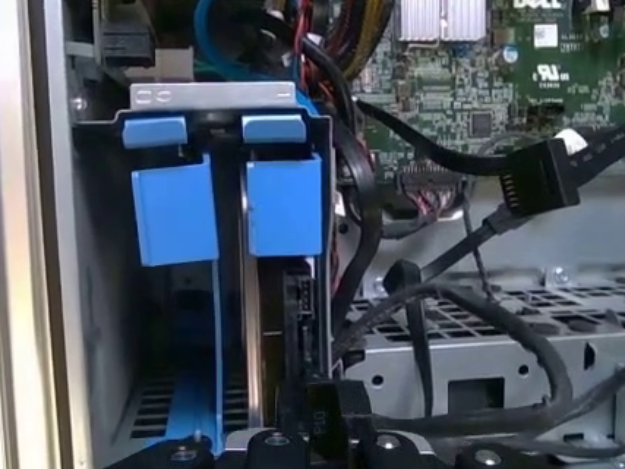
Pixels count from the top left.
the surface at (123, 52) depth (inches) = 6.3
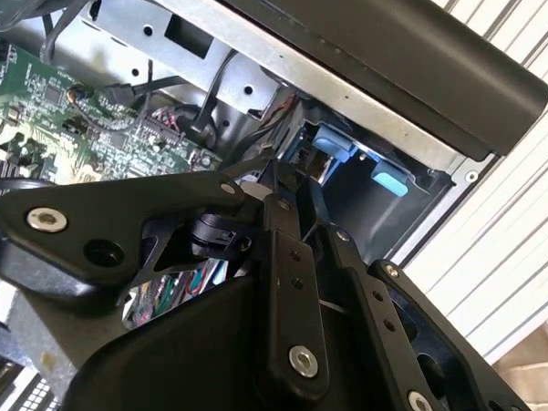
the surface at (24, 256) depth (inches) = 2.4
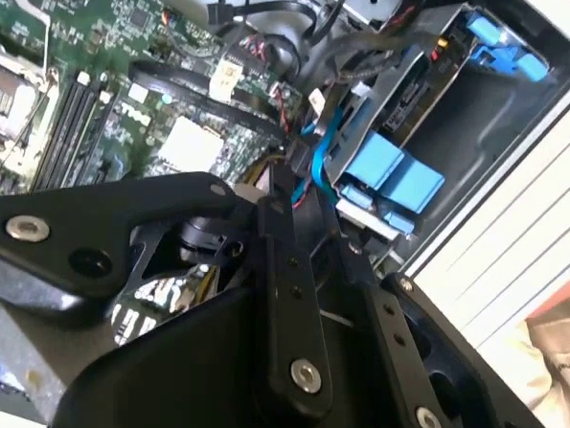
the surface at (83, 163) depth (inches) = 13.0
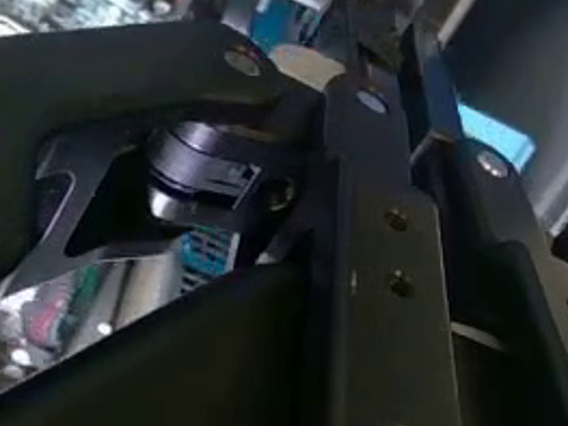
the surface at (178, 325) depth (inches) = 3.1
